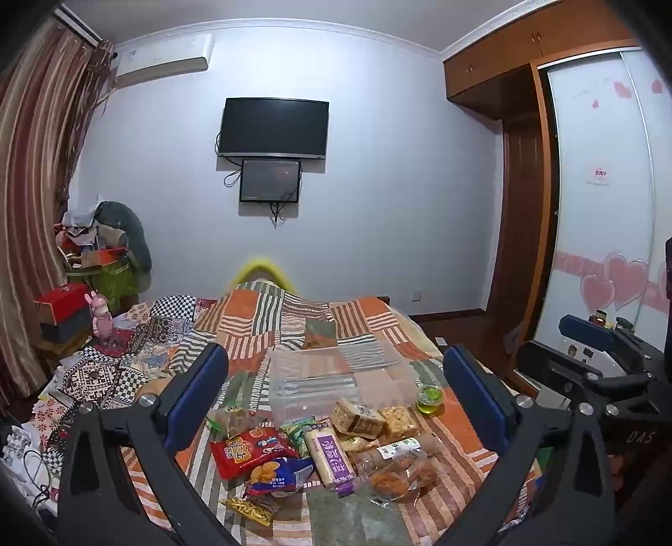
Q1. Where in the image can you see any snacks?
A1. <319, 445>

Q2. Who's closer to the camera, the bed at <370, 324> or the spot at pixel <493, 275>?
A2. The bed at <370, 324>

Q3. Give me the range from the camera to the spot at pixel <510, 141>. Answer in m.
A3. 1.81 metres

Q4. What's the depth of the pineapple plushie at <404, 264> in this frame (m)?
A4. I don't see the pineapple plushie anywhere in the frame.

